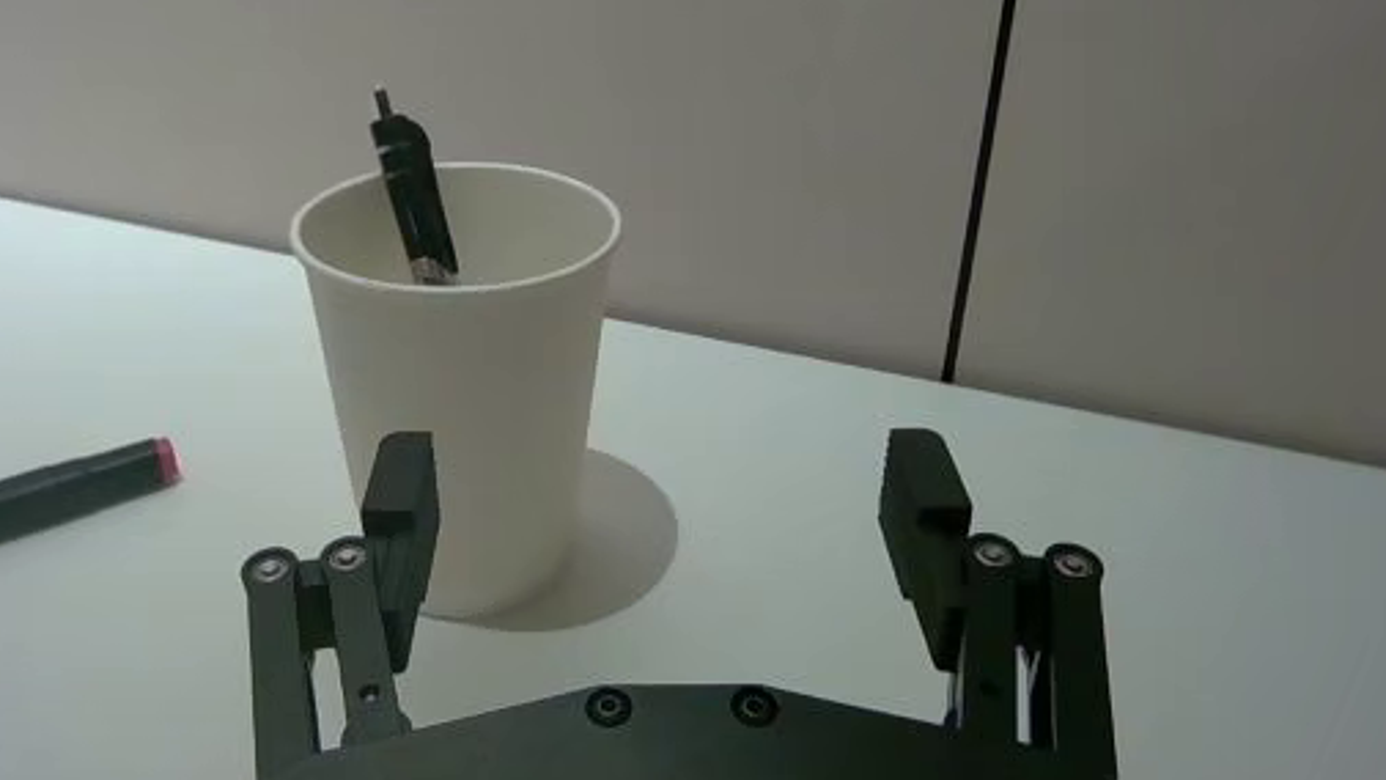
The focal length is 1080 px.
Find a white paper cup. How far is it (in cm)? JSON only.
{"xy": [487, 358], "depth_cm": 26.4}
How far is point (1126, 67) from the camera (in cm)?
37.5
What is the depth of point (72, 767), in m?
0.262
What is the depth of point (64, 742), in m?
0.269
